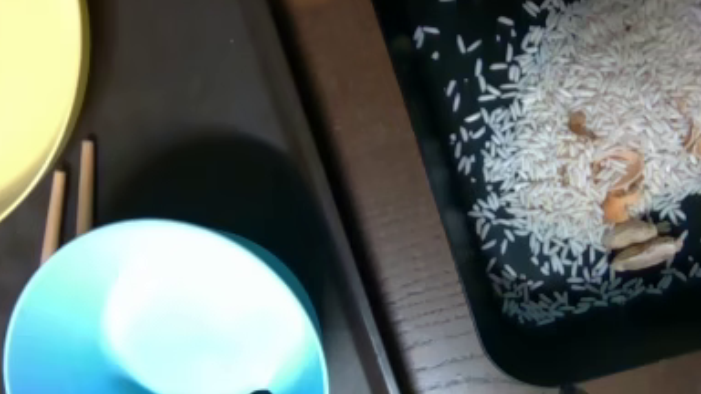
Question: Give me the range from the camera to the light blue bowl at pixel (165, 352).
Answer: Looks like 26.5cm.

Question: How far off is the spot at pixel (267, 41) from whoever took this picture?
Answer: I'd estimate 24.3cm.

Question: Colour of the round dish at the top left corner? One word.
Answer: Yellow

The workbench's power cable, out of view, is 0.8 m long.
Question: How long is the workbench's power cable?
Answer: The power cable is 0.8 m long.

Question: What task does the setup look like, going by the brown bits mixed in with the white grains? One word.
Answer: Sorting

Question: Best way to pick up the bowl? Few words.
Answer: Grip the rim, keep it level

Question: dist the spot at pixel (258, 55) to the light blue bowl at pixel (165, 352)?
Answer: approx 13.4cm

